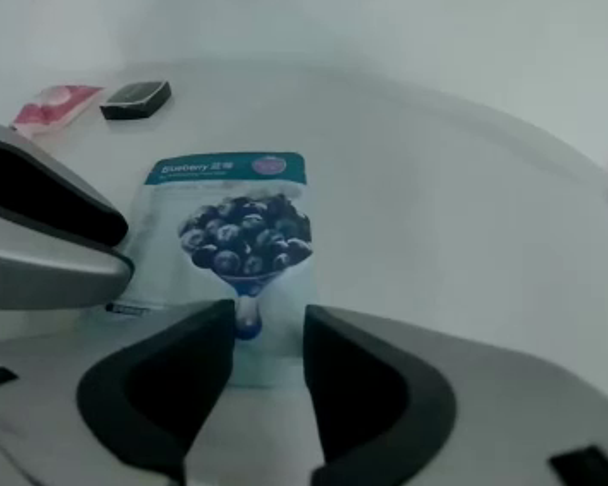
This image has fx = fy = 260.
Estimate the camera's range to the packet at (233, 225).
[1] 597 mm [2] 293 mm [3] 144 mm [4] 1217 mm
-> 3
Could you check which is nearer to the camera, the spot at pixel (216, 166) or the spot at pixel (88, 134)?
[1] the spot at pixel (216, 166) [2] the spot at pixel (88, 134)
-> 1
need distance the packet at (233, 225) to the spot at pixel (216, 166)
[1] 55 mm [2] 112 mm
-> 1
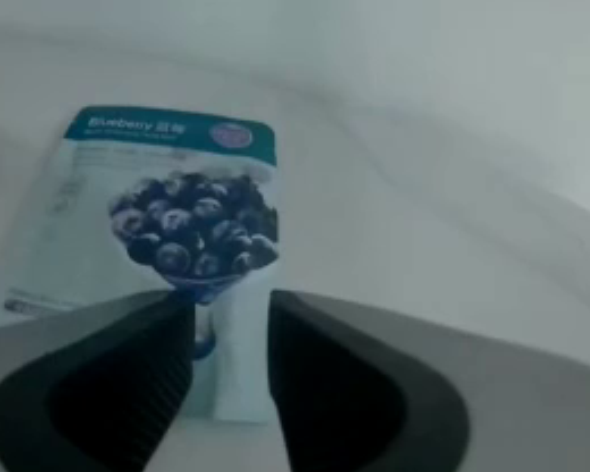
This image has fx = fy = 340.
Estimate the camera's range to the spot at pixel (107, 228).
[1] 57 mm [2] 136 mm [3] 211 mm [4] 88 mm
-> 2
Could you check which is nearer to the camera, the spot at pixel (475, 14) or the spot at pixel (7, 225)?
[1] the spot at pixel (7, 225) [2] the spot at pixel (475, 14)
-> 1
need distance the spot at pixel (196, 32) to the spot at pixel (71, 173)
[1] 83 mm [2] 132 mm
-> 2
